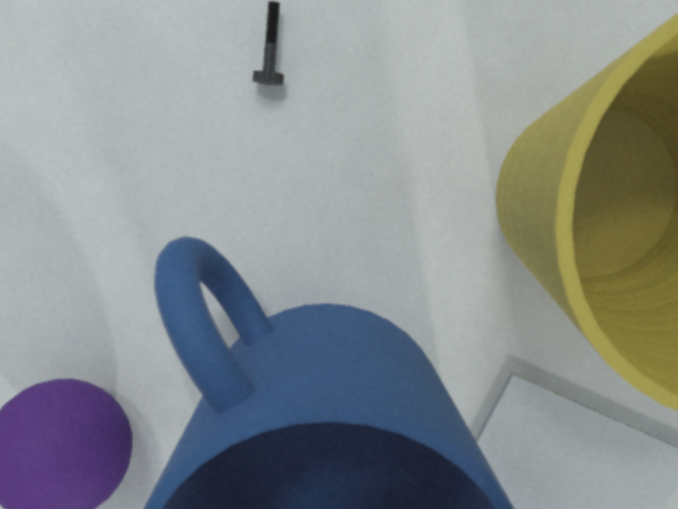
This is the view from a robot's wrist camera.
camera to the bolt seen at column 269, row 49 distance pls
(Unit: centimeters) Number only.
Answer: 18.1
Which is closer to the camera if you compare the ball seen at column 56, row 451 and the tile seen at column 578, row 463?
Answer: ball
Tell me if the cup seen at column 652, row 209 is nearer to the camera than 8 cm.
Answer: no
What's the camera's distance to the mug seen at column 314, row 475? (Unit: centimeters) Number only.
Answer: 20.4
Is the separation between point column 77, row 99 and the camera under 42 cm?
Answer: yes
